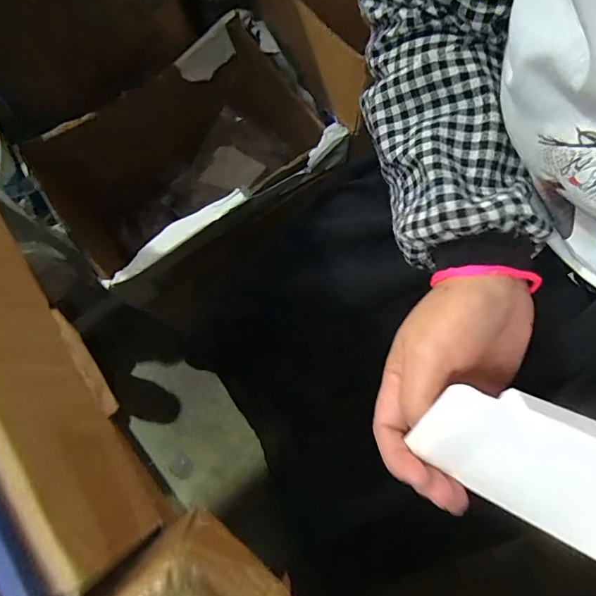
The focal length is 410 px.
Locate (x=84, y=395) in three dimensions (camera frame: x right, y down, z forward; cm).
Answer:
(-8.3, 3.8, 16.5)

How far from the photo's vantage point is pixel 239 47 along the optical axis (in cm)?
73.3

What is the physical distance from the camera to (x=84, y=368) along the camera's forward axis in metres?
0.175

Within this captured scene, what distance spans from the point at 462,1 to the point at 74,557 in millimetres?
284

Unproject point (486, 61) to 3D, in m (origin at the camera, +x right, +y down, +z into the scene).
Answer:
(0.105, -0.132, 0.228)

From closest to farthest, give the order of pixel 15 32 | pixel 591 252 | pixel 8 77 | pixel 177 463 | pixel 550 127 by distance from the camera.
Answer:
pixel 550 127
pixel 591 252
pixel 15 32
pixel 8 77
pixel 177 463

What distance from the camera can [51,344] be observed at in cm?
16.5

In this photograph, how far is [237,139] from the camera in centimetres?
75.8

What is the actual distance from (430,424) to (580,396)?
0.138 m

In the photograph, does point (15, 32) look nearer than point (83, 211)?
Yes

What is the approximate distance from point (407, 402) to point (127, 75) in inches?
29.36

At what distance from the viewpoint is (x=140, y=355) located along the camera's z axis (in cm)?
94.1

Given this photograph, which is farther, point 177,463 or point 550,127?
point 177,463

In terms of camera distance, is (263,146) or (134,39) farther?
(263,146)

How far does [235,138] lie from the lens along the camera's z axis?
0.757m

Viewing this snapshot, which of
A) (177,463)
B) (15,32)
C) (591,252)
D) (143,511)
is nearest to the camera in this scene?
(143,511)

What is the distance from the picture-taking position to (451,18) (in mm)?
228

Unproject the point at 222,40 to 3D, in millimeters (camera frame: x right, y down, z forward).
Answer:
(-125, -432, 697)

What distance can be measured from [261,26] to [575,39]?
0.648 metres

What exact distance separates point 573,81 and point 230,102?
2.499ft

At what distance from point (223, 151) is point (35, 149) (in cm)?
29.4

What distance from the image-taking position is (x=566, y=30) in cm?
15.4

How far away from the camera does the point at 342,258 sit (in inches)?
15.21
